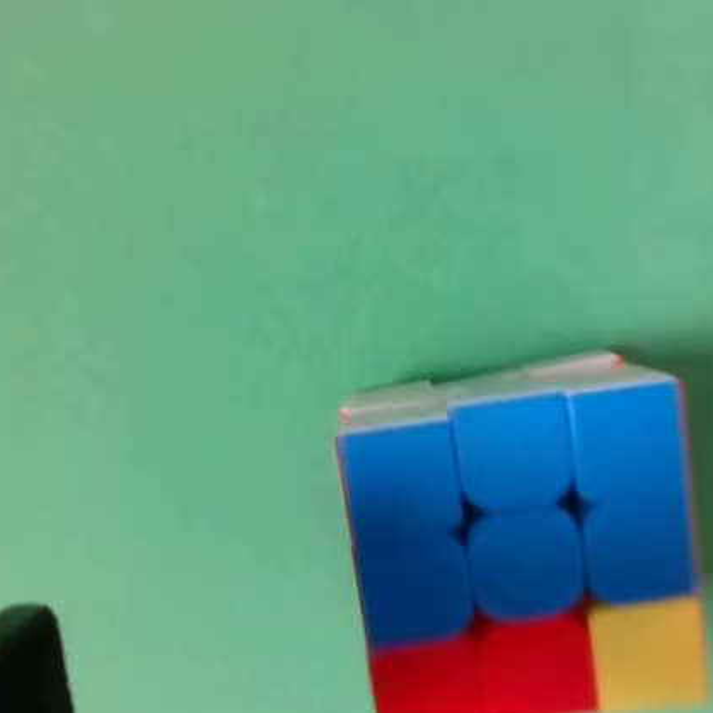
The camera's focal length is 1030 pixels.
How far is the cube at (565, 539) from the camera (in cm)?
17.3
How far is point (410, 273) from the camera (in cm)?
22.4
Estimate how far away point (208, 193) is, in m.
0.221
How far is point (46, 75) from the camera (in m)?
0.217
